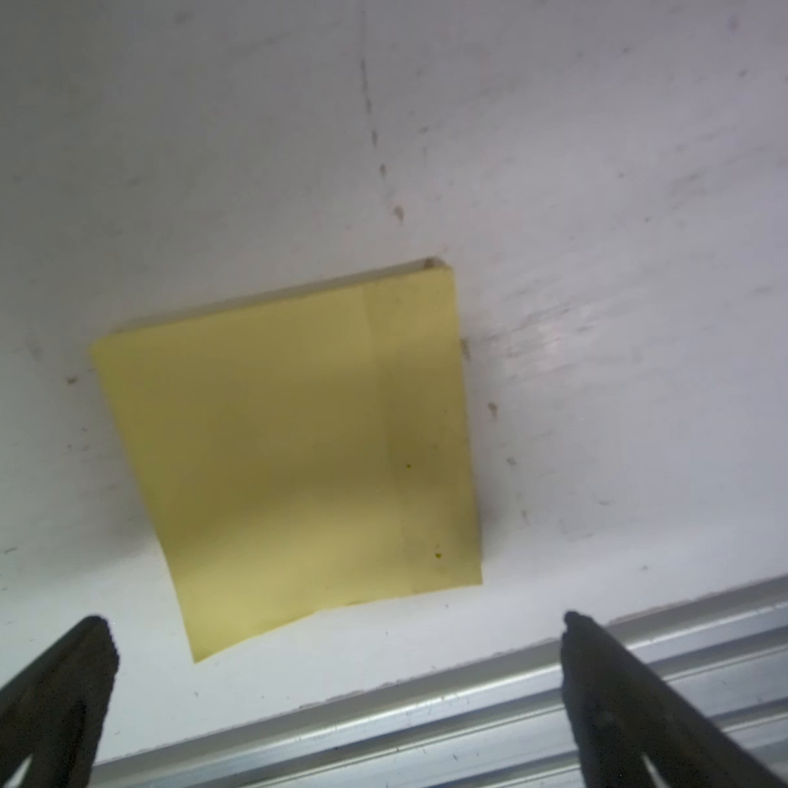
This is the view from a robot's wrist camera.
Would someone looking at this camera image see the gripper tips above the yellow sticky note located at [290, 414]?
no

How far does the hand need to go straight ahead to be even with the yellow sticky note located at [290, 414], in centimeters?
2.7 cm

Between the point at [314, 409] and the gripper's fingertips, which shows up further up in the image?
the point at [314, 409]

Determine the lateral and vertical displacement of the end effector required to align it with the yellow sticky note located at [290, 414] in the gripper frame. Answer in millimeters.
left by 13 mm and up by 37 mm

